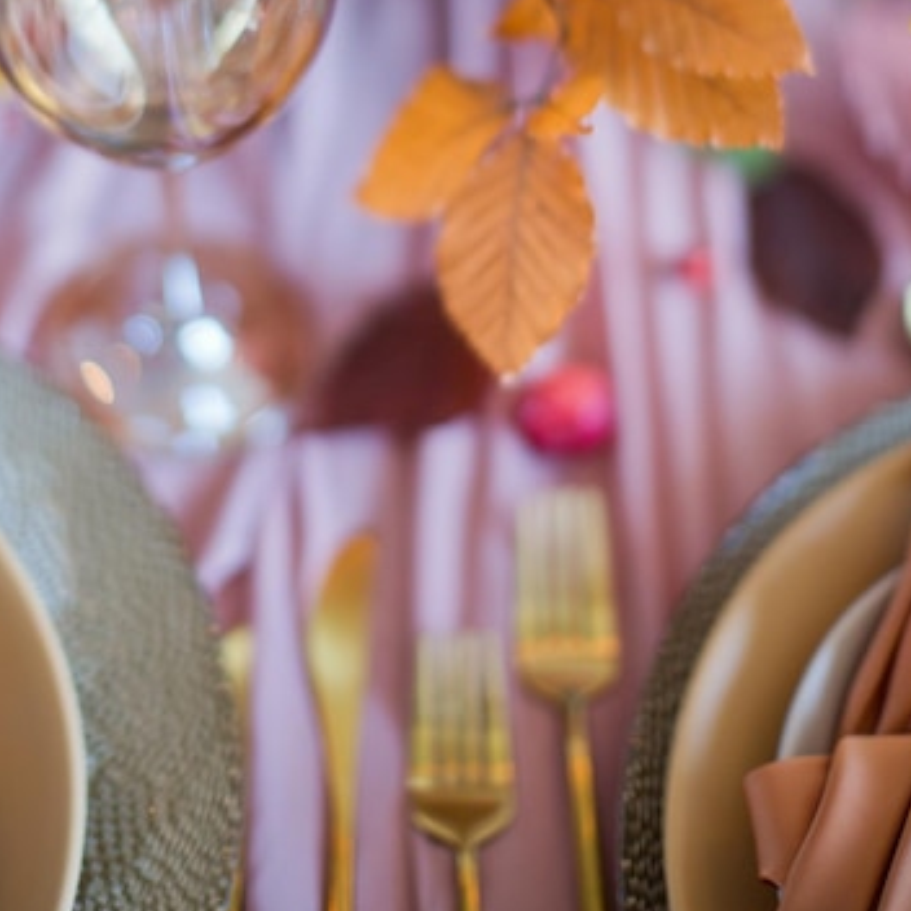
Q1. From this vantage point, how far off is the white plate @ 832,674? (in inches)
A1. The camera is 24.4 inches from the white plate @ 832,674.

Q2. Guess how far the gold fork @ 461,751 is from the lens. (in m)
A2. The camera is 0.696 meters from the gold fork @ 461,751.

